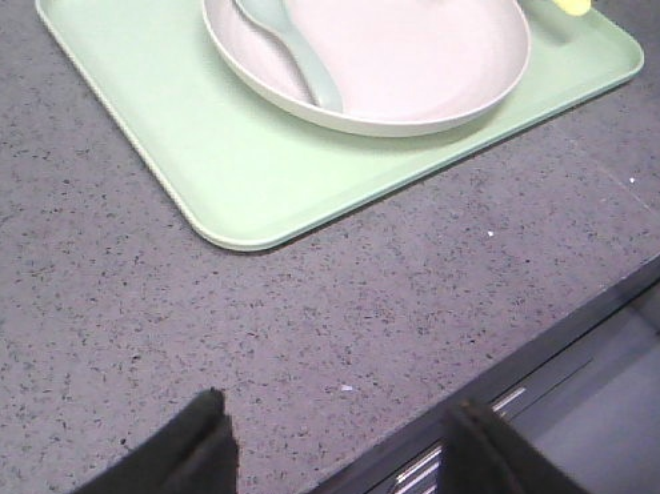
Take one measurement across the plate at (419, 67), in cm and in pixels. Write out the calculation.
Physical size: about 19.0 cm
Edge pixels: (231, 68), (526, 68)
Size in pixels = 526 - 231 = 295 px
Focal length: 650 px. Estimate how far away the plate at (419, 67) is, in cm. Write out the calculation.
Distance from the camera = focal length * physical size / size in pixels = 650 * 19.0 / 295 = 41.9 cm
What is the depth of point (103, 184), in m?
0.37
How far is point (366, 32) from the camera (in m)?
0.47
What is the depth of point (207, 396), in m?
0.11
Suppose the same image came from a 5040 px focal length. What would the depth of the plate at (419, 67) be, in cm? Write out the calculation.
Distance from the camera = focal length * physical size / size in pixels = 5040 * 19.0 / 295 = 324.6 cm
